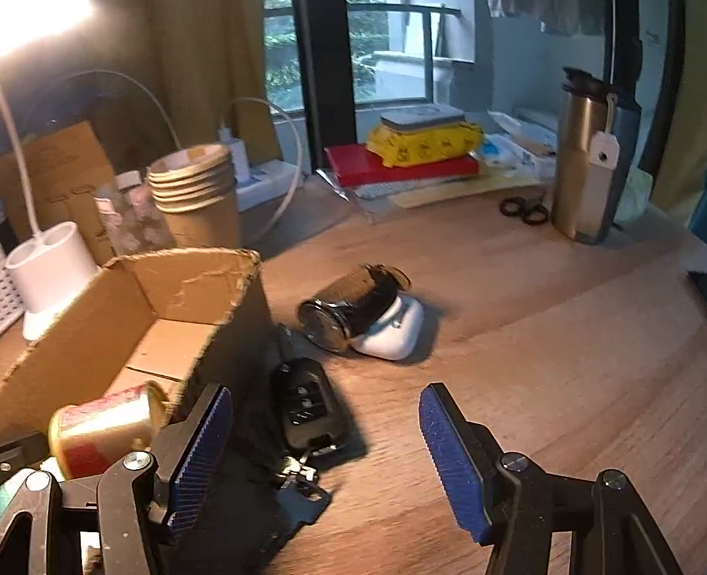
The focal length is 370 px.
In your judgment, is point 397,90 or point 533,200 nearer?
point 533,200

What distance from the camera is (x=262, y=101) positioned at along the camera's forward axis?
0.40 meters

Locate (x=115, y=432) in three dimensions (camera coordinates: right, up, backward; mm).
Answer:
(-110, -68, -135)

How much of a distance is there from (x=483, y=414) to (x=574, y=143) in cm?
25.9

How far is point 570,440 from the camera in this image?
17.8 cm

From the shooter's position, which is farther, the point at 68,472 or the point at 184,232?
the point at 184,232

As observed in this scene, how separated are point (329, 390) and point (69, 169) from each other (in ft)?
1.05

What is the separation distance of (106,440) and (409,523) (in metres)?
0.15

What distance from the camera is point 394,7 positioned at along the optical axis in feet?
5.50

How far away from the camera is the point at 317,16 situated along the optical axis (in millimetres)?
441

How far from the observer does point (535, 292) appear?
11.12 inches

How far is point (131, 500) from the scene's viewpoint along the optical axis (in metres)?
0.06

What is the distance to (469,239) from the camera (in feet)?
1.15

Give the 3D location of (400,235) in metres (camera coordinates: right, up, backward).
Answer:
(0.047, 0.051, -0.362)

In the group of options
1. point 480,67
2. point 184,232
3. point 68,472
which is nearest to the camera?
point 68,472

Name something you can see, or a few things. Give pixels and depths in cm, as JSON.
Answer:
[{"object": "black car key", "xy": [307, 403], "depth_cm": 19.8}, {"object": "steel tumbler", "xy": [589, 159], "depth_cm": 26.7}, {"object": "white case", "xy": [390, 332], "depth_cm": 23.3}]

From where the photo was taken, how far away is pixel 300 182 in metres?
0.47

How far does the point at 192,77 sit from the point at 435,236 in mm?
342
